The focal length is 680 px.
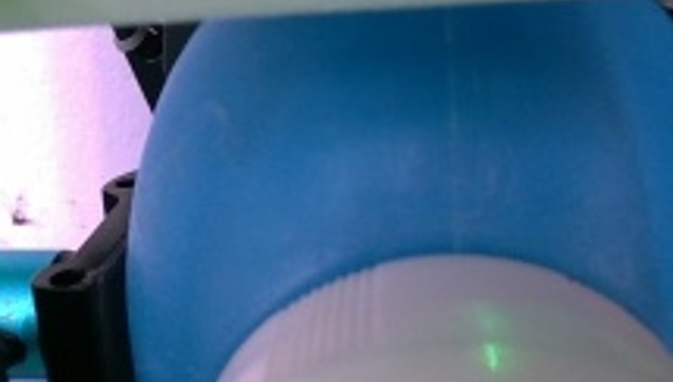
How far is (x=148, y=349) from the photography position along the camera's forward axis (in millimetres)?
86

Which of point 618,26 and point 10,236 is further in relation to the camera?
point 10,236

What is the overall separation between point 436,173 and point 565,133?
16 millimetres

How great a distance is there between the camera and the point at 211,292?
0.081m

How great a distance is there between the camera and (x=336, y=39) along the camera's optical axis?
8.0 cm

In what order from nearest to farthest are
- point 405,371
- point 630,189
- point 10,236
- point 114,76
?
point 405,371 → point 630,189 → point 114,76 → point 10,236

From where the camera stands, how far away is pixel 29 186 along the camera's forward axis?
0.278m

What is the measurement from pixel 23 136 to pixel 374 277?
24.0cm

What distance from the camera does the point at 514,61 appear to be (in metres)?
0.078

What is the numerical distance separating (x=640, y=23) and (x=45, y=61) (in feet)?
0.772

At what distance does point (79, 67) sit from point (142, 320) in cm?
20.2

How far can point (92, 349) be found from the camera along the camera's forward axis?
0.090 meters

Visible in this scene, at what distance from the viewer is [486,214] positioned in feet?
0.249

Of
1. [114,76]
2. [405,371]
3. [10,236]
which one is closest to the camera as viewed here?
[405,371]

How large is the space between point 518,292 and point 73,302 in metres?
0.057

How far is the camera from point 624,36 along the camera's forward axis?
83mm

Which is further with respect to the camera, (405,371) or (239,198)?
(239,198)

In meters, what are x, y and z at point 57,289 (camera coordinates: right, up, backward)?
(-0.037, -0.013, -0.089)

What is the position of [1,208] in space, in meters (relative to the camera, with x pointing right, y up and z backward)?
(-0.140, -0.007, -0.281)

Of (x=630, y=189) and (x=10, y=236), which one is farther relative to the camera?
(x=10, y=236)

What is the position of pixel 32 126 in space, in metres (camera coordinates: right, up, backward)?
(-0.122, 0.026, -0.271)

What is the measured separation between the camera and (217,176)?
82 mm

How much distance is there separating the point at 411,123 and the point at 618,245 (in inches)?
1.09
